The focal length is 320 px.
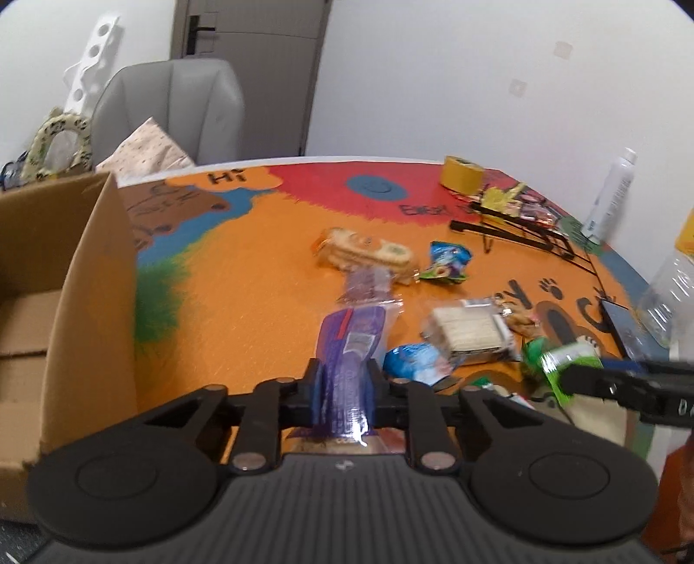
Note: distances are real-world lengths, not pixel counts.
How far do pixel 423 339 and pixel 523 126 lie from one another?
0.831 m

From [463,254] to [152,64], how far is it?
39.90 inches

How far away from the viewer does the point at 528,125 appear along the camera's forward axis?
2.344ft

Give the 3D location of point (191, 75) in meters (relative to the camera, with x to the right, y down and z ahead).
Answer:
(-0.449, -0.631, 0.717)

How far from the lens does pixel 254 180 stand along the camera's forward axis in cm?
41.7

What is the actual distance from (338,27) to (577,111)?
1384 millimetres

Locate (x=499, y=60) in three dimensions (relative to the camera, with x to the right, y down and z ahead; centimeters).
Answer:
(46.7, -69.5, 71.2)

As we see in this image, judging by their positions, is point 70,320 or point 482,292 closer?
point 70,320

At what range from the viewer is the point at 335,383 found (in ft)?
0.448

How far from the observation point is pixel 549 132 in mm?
667

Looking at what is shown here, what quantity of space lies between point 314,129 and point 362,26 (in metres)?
0.726

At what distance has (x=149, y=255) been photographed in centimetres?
26.4

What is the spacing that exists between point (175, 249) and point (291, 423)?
24.6 centimetres

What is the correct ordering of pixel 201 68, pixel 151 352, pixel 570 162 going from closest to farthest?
pixel 151 352
pixel 570 162
pixel 201 68

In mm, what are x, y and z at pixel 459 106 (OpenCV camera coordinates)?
(383, -612, 905)

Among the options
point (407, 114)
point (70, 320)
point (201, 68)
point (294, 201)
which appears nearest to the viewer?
point (70, 320)

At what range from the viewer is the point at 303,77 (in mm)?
1611

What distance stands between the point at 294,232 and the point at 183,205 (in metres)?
0.144

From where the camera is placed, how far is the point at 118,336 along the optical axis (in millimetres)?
144

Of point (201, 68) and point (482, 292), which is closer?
point (482, 292)

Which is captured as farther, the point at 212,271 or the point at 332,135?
the point at 332,135

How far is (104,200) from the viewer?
5.95 inches

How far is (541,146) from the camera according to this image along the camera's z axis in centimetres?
70.3
